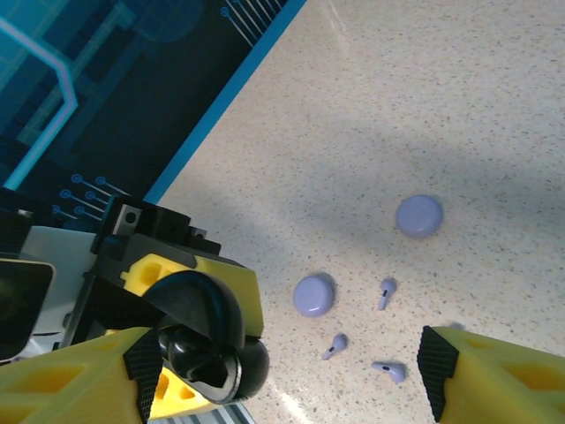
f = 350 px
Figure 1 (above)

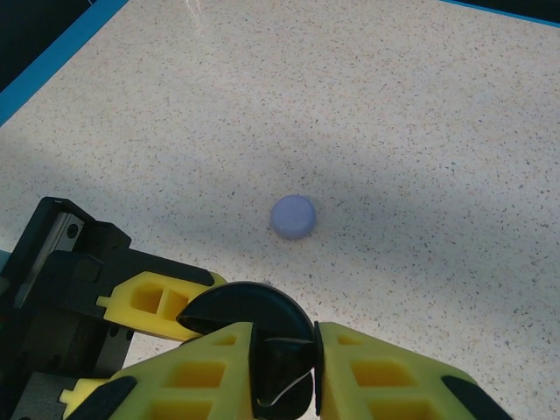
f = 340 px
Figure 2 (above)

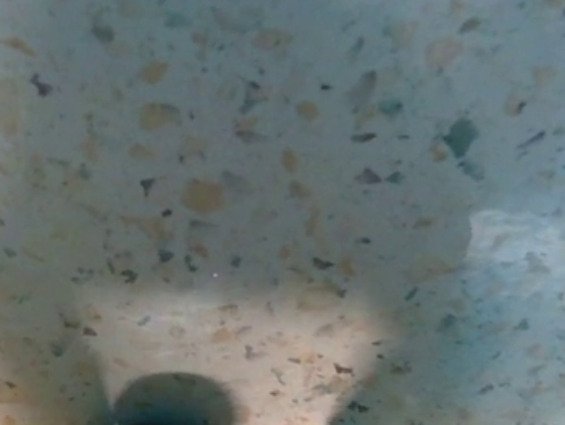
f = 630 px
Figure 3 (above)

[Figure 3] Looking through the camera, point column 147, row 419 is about 8.6 cm away.
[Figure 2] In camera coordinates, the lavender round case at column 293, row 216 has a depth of 36.9 cm.
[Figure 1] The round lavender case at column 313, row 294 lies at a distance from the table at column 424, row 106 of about 28.6 cm.
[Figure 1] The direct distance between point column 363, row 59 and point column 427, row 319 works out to 41.5 cm.
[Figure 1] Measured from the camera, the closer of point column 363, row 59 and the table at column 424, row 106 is the table at column 424, row 106.
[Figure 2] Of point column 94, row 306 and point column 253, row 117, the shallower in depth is point column 94, row 306.
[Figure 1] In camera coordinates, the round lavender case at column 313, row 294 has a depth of 40.5 cm.
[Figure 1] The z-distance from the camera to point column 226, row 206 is 58.5 cm.
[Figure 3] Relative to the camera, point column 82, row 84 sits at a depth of 5.9 cm.
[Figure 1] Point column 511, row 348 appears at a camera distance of 7.4 cm.
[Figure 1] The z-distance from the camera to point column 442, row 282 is 35.3 cm.
